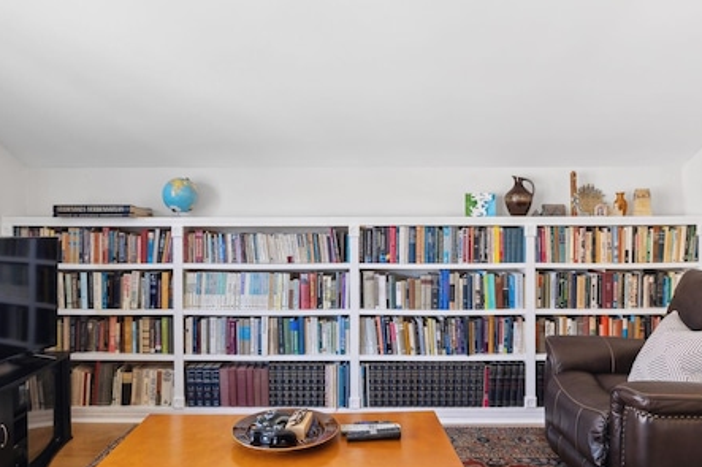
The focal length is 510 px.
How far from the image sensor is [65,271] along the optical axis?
10.5 feet

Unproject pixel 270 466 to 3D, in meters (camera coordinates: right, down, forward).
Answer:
(-0.25, 0.73, 1.61)

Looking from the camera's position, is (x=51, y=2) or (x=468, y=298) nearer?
(x=51, y=2)

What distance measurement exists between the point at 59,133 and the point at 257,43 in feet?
4.98

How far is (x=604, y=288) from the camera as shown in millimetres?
3192

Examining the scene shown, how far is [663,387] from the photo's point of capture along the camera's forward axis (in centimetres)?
191

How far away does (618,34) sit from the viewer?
2321 millimetres

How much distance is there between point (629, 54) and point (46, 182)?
3.54m

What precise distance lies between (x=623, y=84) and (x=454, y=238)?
4.01 feet

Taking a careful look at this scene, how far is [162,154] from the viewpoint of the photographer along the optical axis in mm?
3279

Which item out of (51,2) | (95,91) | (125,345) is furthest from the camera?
(125,345)

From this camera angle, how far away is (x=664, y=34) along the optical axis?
232 cm

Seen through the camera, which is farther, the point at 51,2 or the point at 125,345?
the point at 125,345

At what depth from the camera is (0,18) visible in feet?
7.29

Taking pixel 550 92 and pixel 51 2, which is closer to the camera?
pixel 51 2

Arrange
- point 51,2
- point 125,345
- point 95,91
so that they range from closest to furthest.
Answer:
point 51,2
point 95,91
point 125,345

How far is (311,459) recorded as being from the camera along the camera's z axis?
1.66 m

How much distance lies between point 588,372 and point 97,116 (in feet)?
9.79

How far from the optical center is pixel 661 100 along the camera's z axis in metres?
2.78

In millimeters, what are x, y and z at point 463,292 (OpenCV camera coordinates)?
(691, 360, 3168)

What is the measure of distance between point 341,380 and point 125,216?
1.67m

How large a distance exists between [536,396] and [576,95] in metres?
1.78

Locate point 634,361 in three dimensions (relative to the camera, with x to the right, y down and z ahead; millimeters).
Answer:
(1390, 629, 2539)
